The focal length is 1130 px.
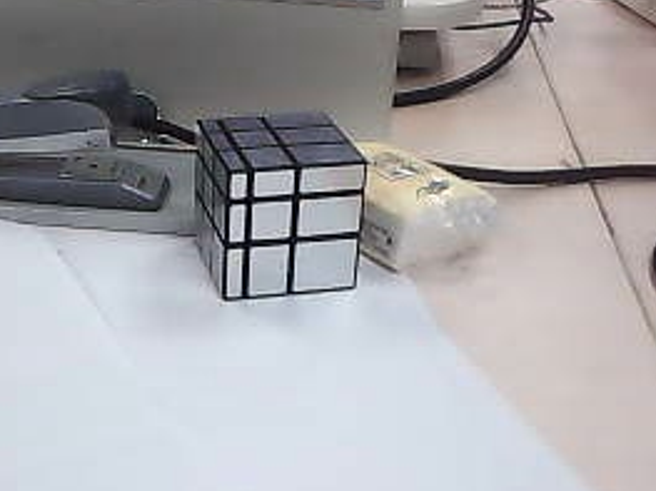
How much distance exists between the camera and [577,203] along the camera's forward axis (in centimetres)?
56.7

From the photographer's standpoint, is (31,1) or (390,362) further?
(31,1)

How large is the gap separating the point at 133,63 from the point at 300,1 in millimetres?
92

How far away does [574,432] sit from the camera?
395 millimetres

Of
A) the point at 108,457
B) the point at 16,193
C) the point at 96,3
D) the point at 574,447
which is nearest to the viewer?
the point at 108,457

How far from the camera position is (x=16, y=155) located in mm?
516

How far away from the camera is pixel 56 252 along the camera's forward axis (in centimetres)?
48.3

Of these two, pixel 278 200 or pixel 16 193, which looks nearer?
pixel 278 200

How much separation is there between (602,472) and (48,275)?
9.12 inches

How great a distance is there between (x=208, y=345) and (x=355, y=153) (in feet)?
0.316

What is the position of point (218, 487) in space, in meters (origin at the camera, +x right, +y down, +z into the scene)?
(-0.034, 0.076, 0.352)

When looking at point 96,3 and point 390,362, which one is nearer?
point 390,362

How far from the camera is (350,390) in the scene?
40.6 centimetres

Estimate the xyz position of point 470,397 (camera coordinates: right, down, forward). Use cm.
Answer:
(5.1, 5.4, 40.9)

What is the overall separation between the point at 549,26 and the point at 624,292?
15.48 inches

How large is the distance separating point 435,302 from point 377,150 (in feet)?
0.309

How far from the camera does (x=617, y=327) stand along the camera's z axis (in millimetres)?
461

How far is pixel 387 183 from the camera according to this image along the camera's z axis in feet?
1.638

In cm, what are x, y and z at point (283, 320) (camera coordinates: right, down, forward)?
(-1.8, 3.0, 44.7)

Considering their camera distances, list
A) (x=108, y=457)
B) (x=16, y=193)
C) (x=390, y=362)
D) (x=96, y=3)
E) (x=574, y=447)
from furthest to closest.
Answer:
(x=96, y=3)
(x=16, y=193)
(x=390, y=362)
(x=574, y=447)
(x=108, y=457)

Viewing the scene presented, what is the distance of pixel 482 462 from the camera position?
0.374 meters

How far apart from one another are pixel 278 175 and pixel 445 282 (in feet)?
0.307

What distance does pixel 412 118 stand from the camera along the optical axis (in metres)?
0.660
